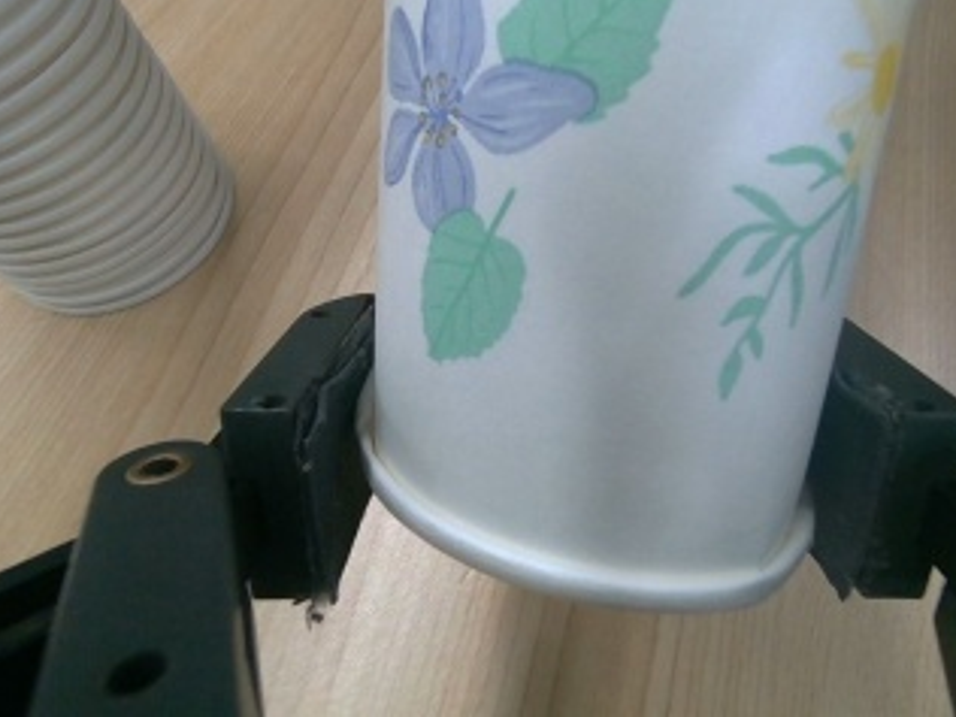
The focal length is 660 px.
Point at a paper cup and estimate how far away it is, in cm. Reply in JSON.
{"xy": [636, 137], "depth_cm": 5.4}
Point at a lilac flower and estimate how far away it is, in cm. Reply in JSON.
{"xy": [509, 104], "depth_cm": 5.6}
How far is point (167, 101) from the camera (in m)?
0.174
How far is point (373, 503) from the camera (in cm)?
15.9
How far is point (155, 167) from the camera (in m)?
0.171
